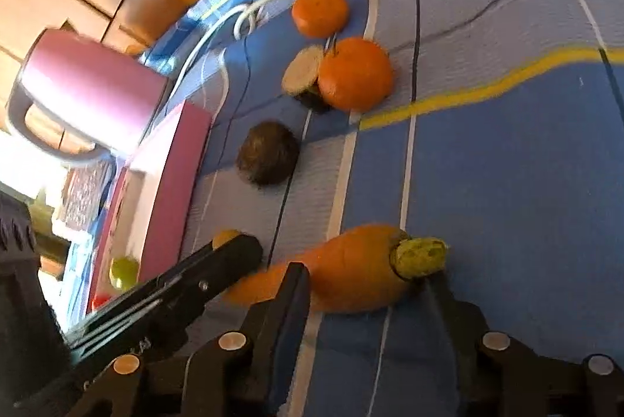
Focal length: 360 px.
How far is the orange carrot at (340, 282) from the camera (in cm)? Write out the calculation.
True span ≈ 2.7 cm
Endpoints: (322, 243), (354, 313)
Span in the image = √((354 − 322)² + (313 − 243)²) = 77 px
Depth = focal length × true span / span in the image = 360 × 2.7 / 77 = 12.6 cm
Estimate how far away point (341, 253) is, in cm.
12.1
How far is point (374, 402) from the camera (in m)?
0.11
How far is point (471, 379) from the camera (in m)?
0.07
